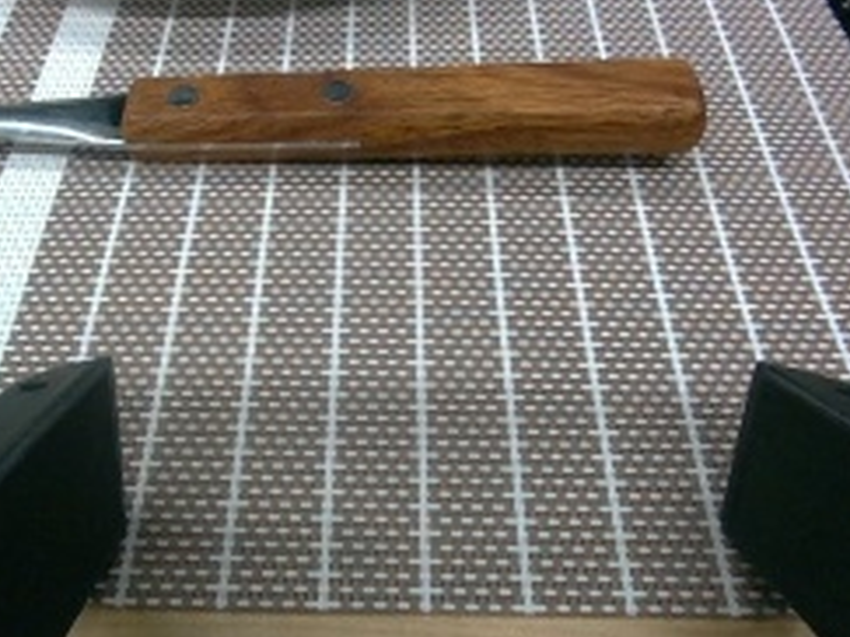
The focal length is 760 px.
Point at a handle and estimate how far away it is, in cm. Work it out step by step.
Pixel: (620, 106)
Edges: (123, 118), (704, 105)
Size in the image = √((704 - 123)² + (118 - 105)²) = 581 px
True size ≈ 9.7 cm
Distance = focal length × true size / size in the image = 760 × 9.7 / 581 = 12.7 cm
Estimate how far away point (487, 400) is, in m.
0.111
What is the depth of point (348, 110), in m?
0.128
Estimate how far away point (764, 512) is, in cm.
8.2
